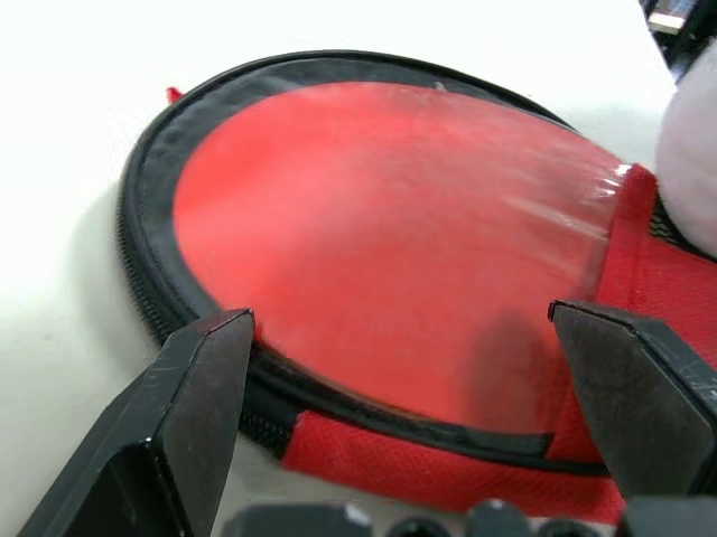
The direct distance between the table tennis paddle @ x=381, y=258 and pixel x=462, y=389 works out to 4 cm.
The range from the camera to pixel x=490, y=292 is 12 cm.
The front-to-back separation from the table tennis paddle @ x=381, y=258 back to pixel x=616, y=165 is 5 cm.
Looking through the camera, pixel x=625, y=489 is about 7 cm away.
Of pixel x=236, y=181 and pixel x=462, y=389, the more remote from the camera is pixel x=236, y=181.
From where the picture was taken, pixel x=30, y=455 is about 9 cm away.
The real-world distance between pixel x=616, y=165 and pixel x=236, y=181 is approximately 14 cm.
